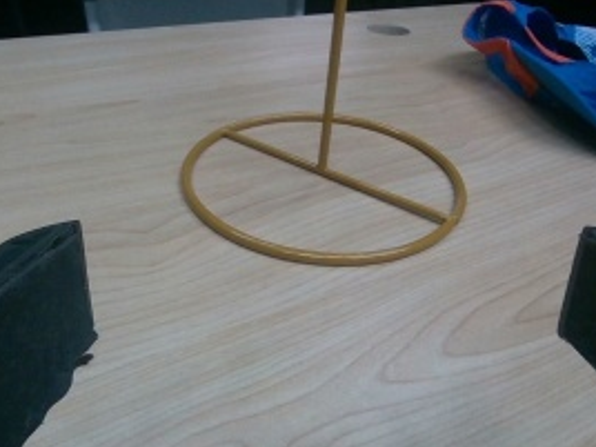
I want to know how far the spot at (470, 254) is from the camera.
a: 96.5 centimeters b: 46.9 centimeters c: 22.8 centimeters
c: 22.8 centimeters
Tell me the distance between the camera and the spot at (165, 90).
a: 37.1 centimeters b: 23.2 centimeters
a: 37.1 centimeters
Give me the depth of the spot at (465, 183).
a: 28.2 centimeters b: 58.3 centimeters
a: 28.2 centimeters
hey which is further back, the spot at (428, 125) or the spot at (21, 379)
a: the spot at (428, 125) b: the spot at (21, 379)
a: the spot at (428, 125)
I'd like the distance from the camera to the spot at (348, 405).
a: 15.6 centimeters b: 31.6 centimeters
a: 15.6 centimeters
